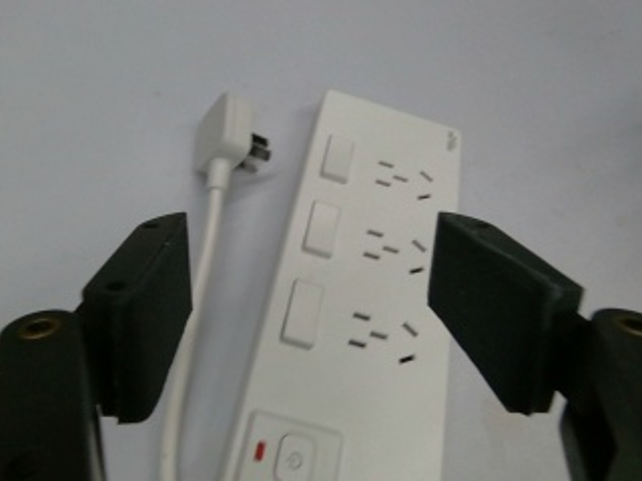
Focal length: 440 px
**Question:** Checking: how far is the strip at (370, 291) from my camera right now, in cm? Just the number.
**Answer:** 20.5

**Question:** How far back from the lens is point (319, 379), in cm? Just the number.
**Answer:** 18.2

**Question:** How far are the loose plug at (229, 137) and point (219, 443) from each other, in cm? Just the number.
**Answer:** 14.2

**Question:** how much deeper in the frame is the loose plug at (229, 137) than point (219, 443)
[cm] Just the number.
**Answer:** 2.8

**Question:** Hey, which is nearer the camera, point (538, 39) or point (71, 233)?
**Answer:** point (71, 233)

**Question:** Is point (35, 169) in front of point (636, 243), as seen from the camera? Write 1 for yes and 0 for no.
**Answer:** 1

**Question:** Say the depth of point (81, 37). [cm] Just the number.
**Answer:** 26.0

